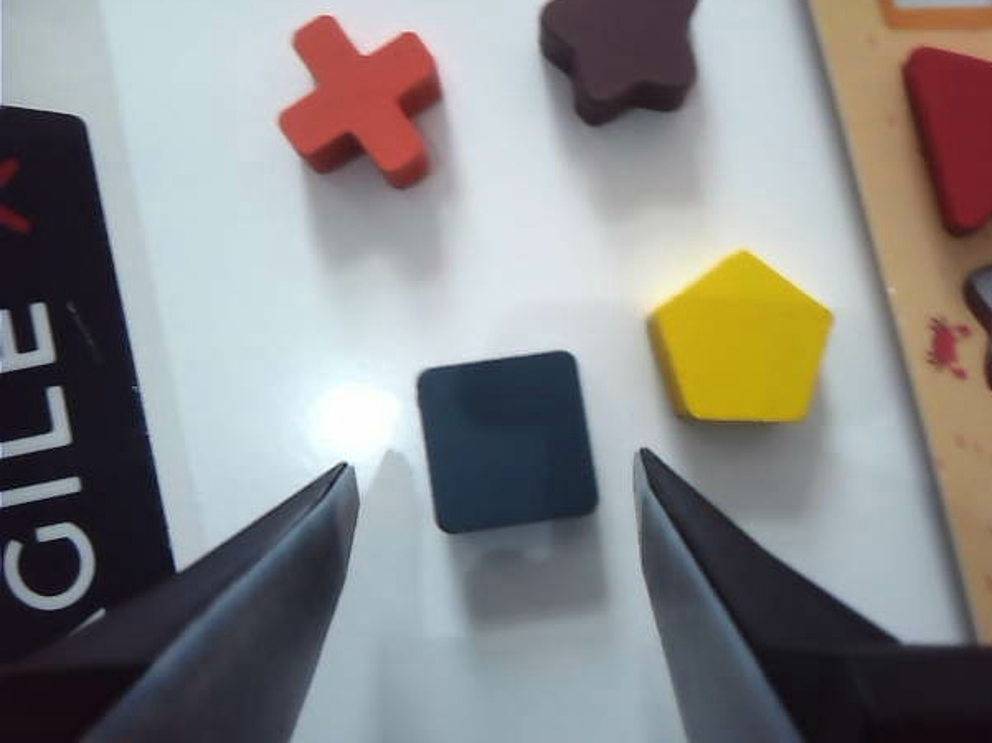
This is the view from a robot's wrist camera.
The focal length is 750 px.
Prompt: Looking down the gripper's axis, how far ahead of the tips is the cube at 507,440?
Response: 1.0 cm

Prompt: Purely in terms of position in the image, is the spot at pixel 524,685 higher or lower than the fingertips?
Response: lower

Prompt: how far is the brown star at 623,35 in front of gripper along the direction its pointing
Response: 4.9 cm

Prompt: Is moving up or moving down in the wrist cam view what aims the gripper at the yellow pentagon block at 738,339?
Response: up

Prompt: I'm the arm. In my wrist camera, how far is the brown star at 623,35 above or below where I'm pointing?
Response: up by 7.3 cm

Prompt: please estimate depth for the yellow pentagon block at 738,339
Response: 14.8 cm

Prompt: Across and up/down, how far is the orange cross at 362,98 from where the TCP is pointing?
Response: left by 2.6 cm, then up by 6.1 cm

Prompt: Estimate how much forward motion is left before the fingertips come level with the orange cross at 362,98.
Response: 4.2 cm

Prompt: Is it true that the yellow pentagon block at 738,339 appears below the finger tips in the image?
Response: no

